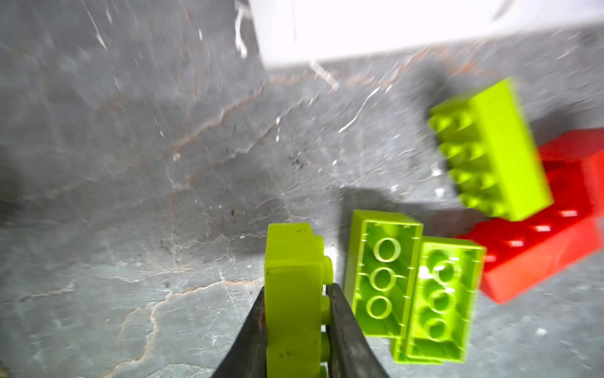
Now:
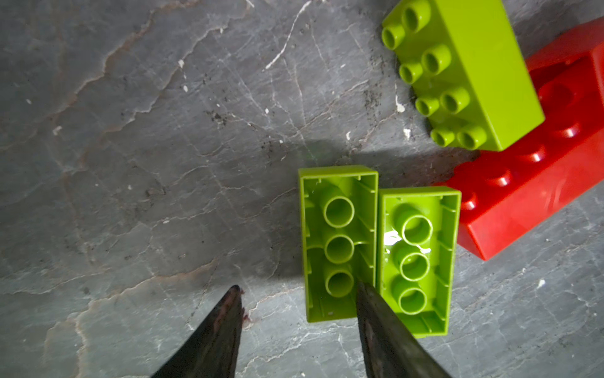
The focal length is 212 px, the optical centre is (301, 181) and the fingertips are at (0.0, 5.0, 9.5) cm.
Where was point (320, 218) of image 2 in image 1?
[369, 252]
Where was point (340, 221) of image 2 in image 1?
[385, 257]
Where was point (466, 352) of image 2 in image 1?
out of view
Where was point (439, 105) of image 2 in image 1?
[468, 178]
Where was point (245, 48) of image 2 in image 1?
[327, 115]
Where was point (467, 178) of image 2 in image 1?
[486, 235]
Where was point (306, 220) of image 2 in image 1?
[363, 253]
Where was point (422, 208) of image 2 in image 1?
[451, 255]
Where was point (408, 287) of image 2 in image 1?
[434, 318]
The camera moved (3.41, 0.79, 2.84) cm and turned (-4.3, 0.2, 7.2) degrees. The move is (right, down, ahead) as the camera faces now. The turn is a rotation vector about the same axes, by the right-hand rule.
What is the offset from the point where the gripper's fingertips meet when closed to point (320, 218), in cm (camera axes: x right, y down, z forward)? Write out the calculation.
Same point in image 1: (369, 252)
Lens distortion: small
With the camera's turn undone = (369, 252) rotated by (4.3, -0.2, -7.2) degrees = (374, 226)
Disparity in x = 374 - 320 = 54 px
Pixels from centre = 374 - 301 = 73 px
Depth = (focal length * move right - pixels from centre * move ahead) / disparity = (212 * 3.41 - 73 * 2.84) / 54 = (722.92 - 207.32) / 54 = 515.6 / 54 = 9.5 cm
Right of the camera = (x - centre x) * depth / focal length = (320 - 301) * 9.5 / 212 = 0.9 cm
Down from the camera = (y - centre y) * depth / focal length = (218 - 181) * 9.5 / 212 = 1.7 cm
From the fingertips = (right, down, depth) - fingertips = (0.9, 1.7, 9.5) - (0.0, 5.0, 9.5) = (0.9, -3.3, 0.0) cm
Would closing now pinch that exact spot? no
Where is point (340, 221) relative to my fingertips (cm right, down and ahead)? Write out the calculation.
Same point in image 1: (385, 257)
Lens distortion: small
With the camera's turn undone = (385, 257) rotated by (4.3, -0.2, -7.2) degrees = (390, 229)
Disparity in x = 390 - 340 = 50 px
Pixels from centre = 390 - 301 = 89 px
Depth = (focal length * move right - pixels from centre * move ahead) / disparity = (212 * 3.41 - 89 * 2.84) / 50 = (722.92 - 252.76) / 50 = 470.16 / 50 = 9.4 cm
Right of the camera = (x - centre x) * depth / focal length = (340 - 301) * 9.4 / 212 = 1.7 cm
Down from the camera = (y - centre y) * depth / focal length = (221 - 181) * 9.4 / 212 = 1.8 cm
From the fingertips = (right, down, depth) - fingertips = (1.7, 1.8, 9.4) - (0.0, 5.0, 9.5) = (1.7, -3.2, -0.1) cm
Would closing now pinch that exact spot? no
